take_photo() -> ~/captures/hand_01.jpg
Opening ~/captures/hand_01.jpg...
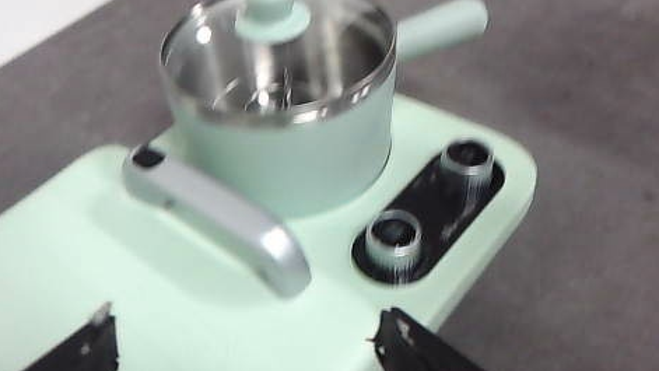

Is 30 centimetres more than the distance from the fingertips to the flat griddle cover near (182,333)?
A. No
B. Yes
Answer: B
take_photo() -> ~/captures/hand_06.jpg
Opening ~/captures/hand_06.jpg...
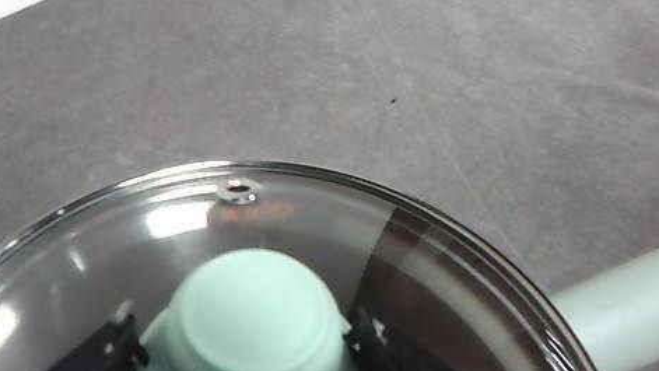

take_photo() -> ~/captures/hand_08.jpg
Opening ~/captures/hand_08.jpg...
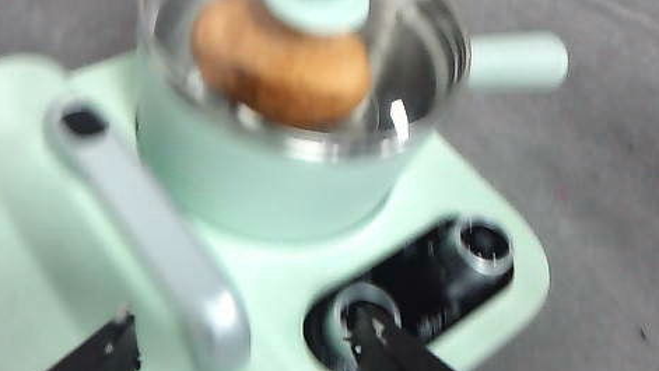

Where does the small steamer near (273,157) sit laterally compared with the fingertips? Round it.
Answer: right by 1 centimetre
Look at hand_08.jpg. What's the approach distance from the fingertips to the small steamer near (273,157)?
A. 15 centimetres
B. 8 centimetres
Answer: A
